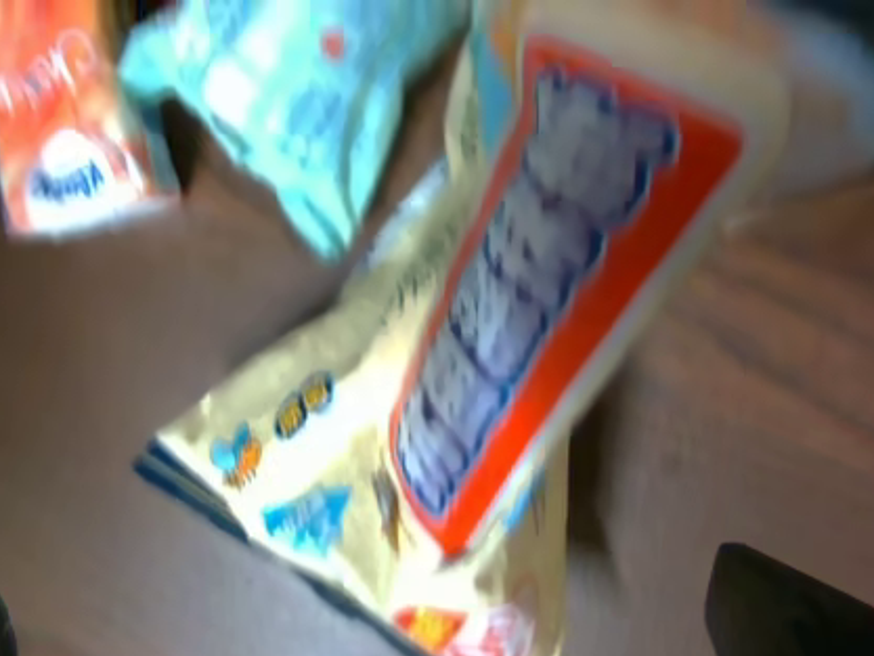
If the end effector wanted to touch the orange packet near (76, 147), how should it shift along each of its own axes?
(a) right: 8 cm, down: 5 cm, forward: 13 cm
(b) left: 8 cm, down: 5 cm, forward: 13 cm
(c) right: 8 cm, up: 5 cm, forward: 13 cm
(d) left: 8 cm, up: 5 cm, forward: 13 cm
d
